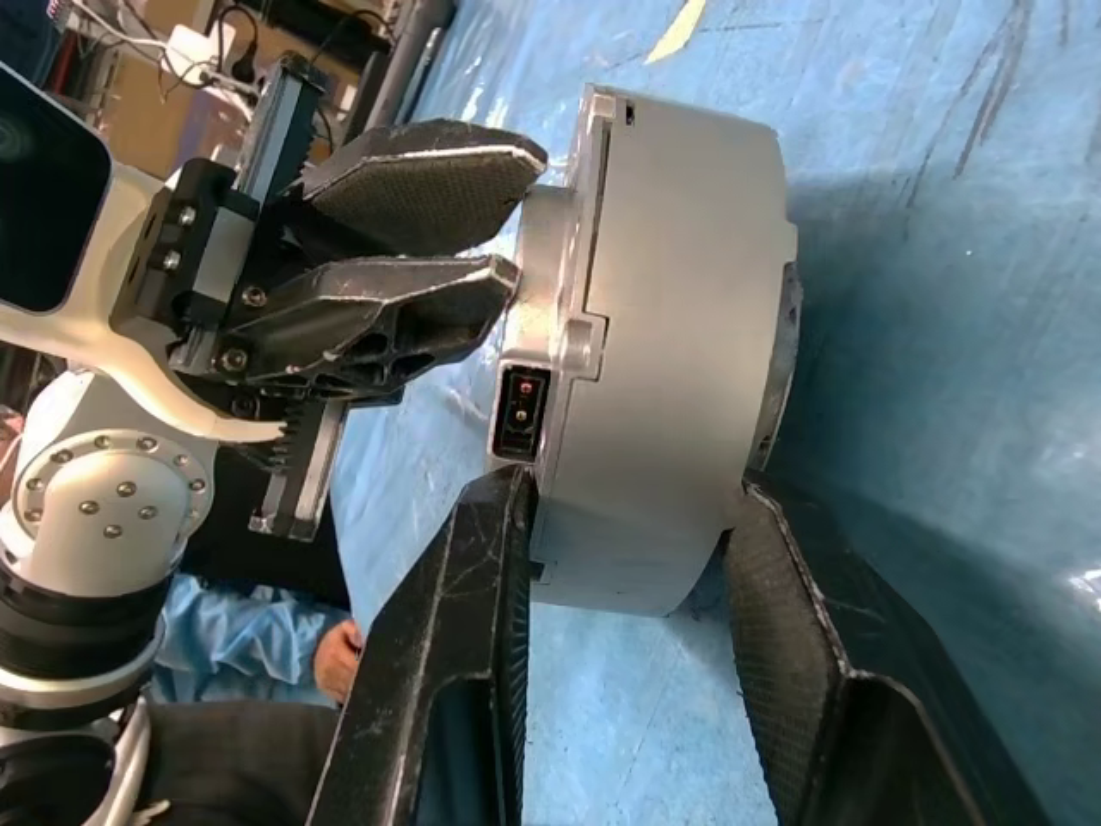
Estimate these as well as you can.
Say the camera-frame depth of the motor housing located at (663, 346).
8.5 centimeters
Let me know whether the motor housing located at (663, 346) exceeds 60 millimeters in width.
no
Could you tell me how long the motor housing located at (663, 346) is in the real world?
7.6 centimeters
